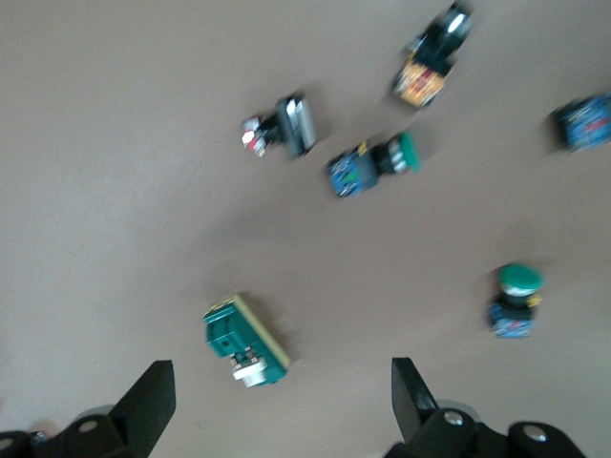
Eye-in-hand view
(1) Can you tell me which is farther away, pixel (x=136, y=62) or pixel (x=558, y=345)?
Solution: Pixel (x=558, y=345)
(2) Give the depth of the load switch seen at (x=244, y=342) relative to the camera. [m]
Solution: 0.417 meters
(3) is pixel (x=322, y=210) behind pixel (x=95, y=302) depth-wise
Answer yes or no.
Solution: No
